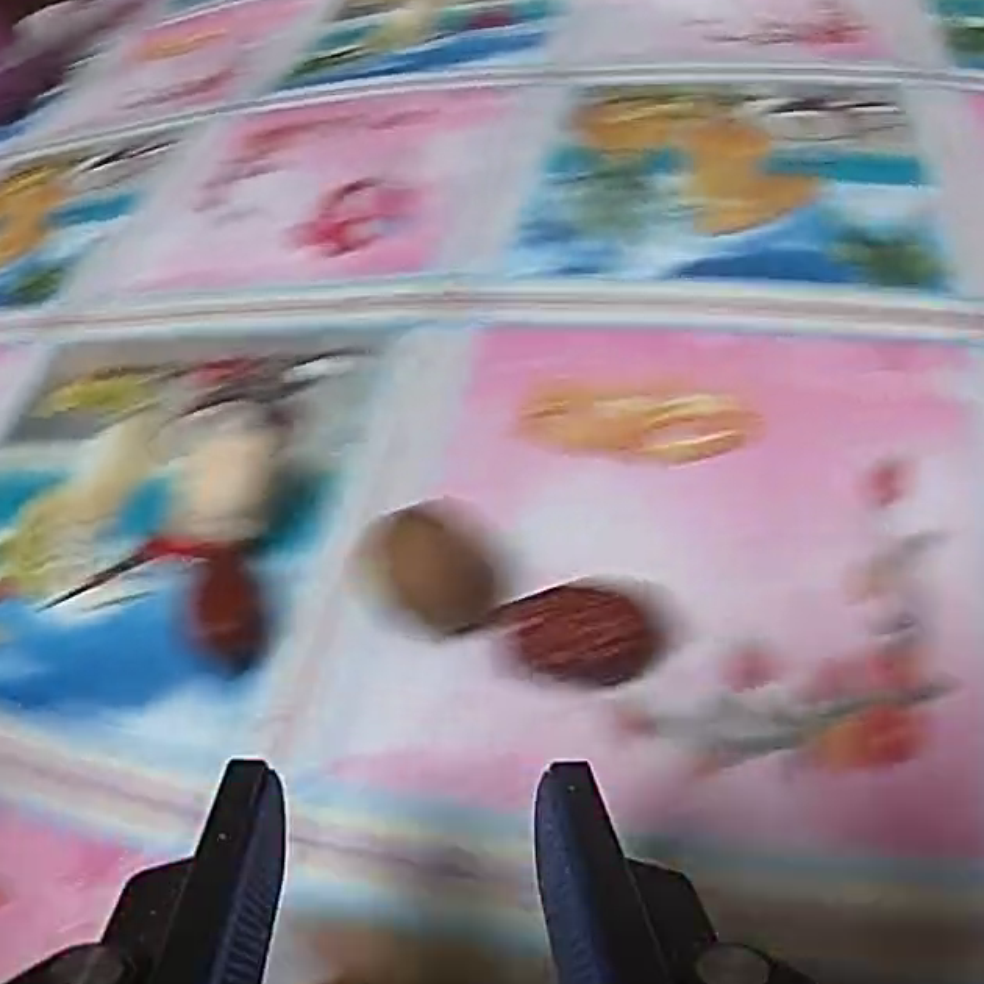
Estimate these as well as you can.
How long is the brown nut seen at column 588, row 636 physically?
=> 3 cm
Can you estimate how wide the brown nut seen at column 588, row 636 actually is?
=> 2 cm
What's the depth of the brown nut seen at column 588, row 636 in this frame?
=> 17 cm
